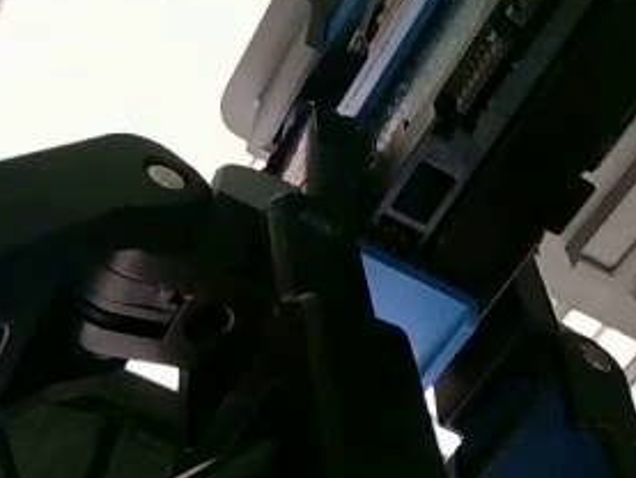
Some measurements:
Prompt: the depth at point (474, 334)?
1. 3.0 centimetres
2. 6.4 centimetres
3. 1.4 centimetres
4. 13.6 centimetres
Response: 4.

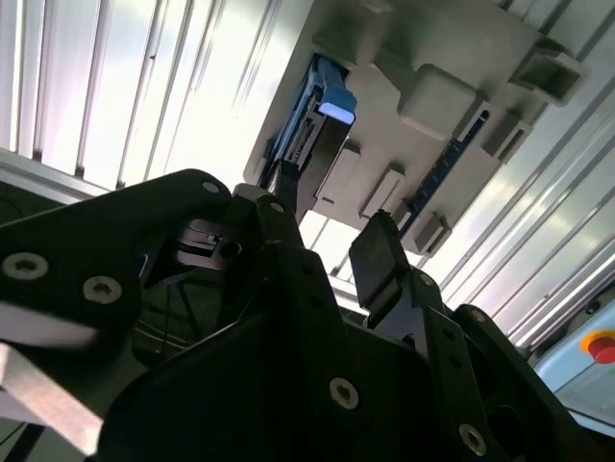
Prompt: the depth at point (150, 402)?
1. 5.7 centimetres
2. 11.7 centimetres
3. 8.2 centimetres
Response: 1.

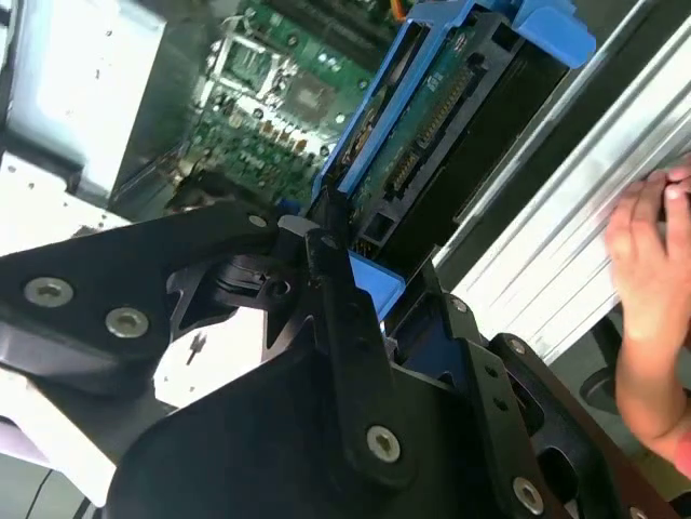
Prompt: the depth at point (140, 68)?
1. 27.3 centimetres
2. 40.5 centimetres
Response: 1.

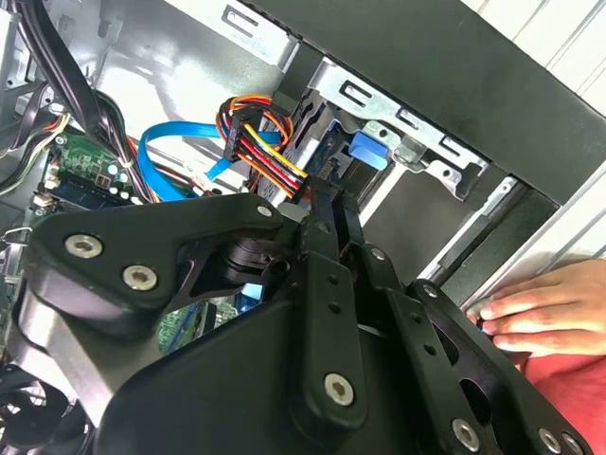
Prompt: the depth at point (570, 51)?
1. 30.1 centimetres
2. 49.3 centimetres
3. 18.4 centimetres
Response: 1.

